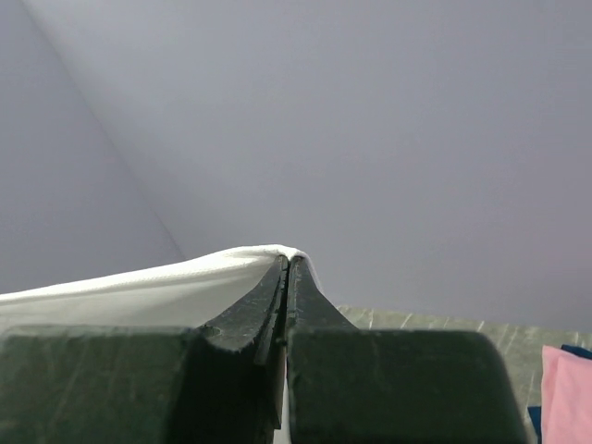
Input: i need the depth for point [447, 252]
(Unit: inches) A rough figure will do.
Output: 27 in
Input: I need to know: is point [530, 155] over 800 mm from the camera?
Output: No
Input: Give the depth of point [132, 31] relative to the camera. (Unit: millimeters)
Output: 686 mm
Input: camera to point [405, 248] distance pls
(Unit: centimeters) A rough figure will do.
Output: 73 cm
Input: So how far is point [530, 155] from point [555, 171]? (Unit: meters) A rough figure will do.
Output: 0.04 m
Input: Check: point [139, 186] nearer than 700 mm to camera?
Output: No
